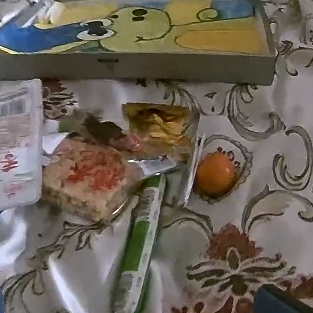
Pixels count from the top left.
How much jaw opening does the orange sweet at [215, 173] require? Give it in mm. Just the number. -> 33
Which is nearer to the camera, would you say: the orange sweet at [215, 173] or the gold wrapper at [157, 120]? -> orange sweet
